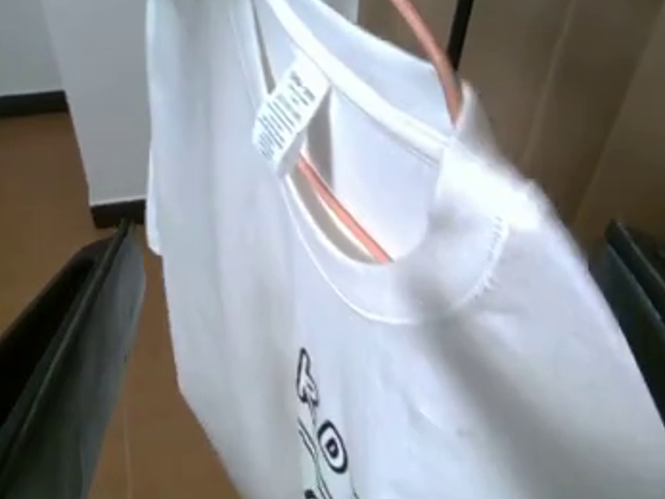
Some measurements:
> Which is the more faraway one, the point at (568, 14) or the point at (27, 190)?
The point at (27, 190)
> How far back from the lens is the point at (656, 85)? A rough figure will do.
About 0.7 m
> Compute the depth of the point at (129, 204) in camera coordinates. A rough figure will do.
About 1.8 m
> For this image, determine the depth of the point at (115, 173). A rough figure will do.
About 1.7 m
